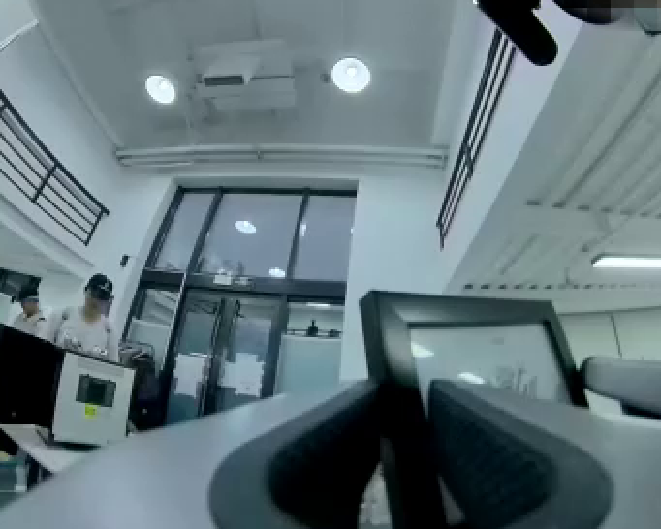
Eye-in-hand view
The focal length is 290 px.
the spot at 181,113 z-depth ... 5.08 m
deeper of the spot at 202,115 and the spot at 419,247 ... The spot at 202,115
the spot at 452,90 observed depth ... 3.39 m
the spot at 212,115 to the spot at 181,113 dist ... 0.62 m
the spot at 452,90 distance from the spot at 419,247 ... 2.35 m
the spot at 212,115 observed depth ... 5.16 m
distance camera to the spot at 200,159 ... 5.17 m
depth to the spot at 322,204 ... 5.10 m
